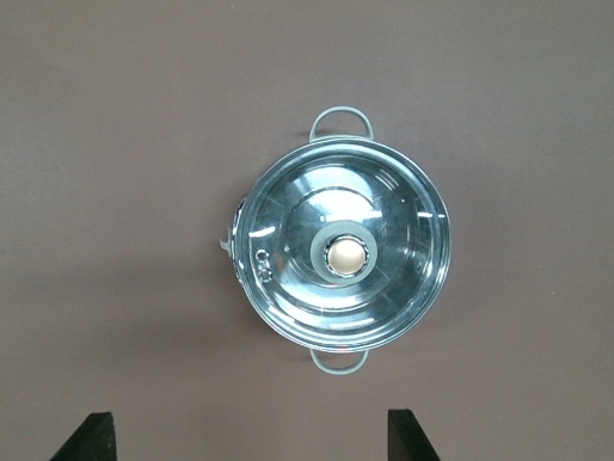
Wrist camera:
how far away is the point at (517, 182) from the camera in this shot
A rough figure will do. Spell it out.
sixty-four centimetres

Tell me how far into the scene the point at (198, 90) sits, measured from the camera. A rough figure will do. Spell it out.
sixty-two centimetres

Depth to the point at (94, 203), please. A rough figure will do. Spell it out.
sixty-three centimetres

i need the depth for the point at (49, 18)
A rough figure will do. Spell it out.
sixty-one centimetres

